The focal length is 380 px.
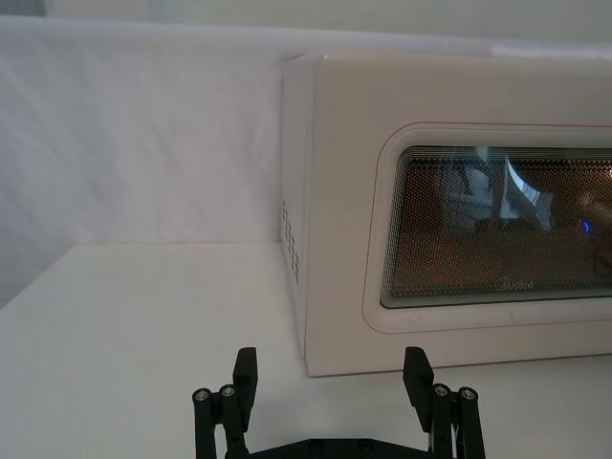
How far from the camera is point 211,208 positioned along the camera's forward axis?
535 mm

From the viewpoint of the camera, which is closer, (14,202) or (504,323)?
(504,323)

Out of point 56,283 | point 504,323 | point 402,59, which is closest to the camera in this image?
point 402,59

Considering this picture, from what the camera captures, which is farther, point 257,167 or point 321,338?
point 257,167

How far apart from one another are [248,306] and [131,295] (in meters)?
0.131

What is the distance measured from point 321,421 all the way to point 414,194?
0.554ft

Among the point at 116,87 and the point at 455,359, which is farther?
the point at 116,87

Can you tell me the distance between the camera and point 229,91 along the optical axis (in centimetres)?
47.5

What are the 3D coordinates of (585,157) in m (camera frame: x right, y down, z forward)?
(0.188, -0.049, 0.256)

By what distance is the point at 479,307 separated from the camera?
295mm

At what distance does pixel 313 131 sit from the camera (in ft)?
0.731

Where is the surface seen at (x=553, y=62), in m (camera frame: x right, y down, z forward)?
(0.144, -0.099, 0.222)

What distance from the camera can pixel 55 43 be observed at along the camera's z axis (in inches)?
17.09

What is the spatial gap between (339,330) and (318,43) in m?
0.359

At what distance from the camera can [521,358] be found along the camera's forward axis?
319 millimetres

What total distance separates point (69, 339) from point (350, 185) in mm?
291

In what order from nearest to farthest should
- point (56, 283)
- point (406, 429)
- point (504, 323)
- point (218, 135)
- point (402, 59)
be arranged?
point (402, 59), point (406, 429), point (504, 323), point (56, 283), point (218, 135)

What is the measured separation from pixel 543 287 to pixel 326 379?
7.42 inches

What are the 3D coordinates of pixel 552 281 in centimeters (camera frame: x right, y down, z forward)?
(19.4, 4.1, 30.0)

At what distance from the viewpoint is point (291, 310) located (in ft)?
1.298

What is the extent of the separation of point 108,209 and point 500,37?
0.648 metres

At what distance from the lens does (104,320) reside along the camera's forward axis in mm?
367

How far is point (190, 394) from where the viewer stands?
0.284m
